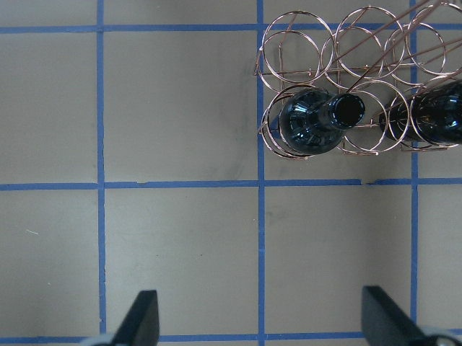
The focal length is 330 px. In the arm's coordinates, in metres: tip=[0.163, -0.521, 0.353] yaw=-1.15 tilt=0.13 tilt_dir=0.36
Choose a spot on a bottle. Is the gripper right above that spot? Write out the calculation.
Bottle: at (315, 118)
Spot straight below the gripper: (240, 219)
Offset right in the picture ≈ 0.068 m
Offset up in the picture ≈ 0.114 m
Picture right, in the arm's axes = (cos(yaw), sin(yaw)) = (cos(-1.15), sin(-1.15)) = (0.408, -0.913)
Picture up, in the arm's axes = (-sin(yaw), cos(yaw)) = (0.913, 0.408)
Move = offset right × picture right + offset up × picture up = 0.068 × (0.408, -0.913) + 0.114 × (0.913, 0.408) = (0.132, -0.016) m
Target = tip + move = (0.163, -0.521) + (0.132, -0.016) = (0.295, -0.537) m
Length of the move = √(0.132² + (-0.016)²) = 0.133 m
Lined up (within 0.02 m)? 0.133 ≥ 0.02, so no
